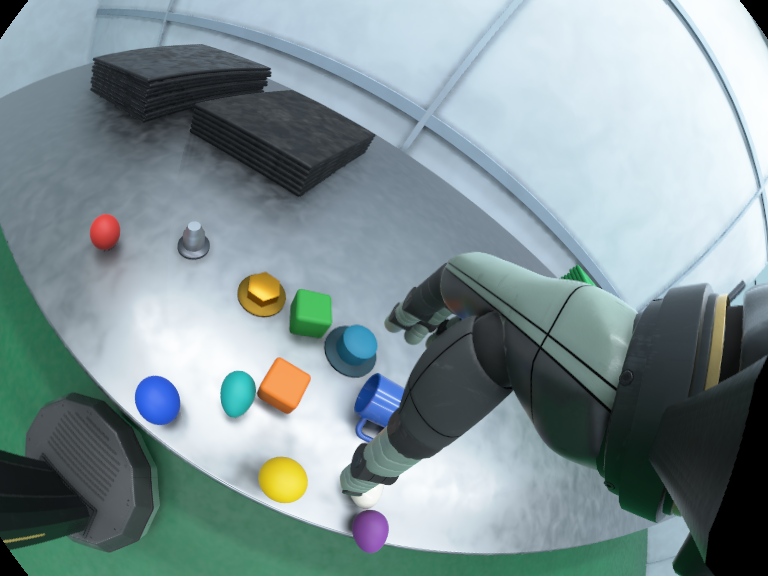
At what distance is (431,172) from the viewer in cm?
148.5

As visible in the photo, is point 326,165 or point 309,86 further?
point 309,86

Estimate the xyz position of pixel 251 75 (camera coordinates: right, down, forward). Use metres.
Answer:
(-0.598, -0.958, 0.882)

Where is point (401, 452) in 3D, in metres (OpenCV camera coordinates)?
(0.008, 0.072, 0.105)

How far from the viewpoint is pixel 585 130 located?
1.102 meters

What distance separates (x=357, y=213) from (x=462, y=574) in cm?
190.2

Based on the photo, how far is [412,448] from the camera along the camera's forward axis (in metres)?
0.102

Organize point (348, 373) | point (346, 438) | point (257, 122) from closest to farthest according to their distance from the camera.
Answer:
point (346, 438) < point (348, 373) < point (257, 122)

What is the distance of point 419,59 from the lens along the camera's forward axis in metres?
1.142

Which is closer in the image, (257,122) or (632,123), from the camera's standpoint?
(257,122)

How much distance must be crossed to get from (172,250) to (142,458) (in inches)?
30.37

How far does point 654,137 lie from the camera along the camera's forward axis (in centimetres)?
91.5

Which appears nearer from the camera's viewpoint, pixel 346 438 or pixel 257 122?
pixel 346 438

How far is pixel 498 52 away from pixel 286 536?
2509 millimetres

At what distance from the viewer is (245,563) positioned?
1.944 feet

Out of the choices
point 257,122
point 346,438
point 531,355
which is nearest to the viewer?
point 531,355

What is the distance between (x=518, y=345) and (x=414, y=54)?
1680 millimetres

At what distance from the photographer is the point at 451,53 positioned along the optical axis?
1.077 meters

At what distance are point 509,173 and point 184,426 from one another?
69.68 inches

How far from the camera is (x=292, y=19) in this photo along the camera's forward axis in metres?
1.062

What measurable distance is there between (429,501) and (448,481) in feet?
0.203

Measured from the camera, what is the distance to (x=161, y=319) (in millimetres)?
346

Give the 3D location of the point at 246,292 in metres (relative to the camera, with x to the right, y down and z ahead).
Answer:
(-0.249, 0.008, 0.458)
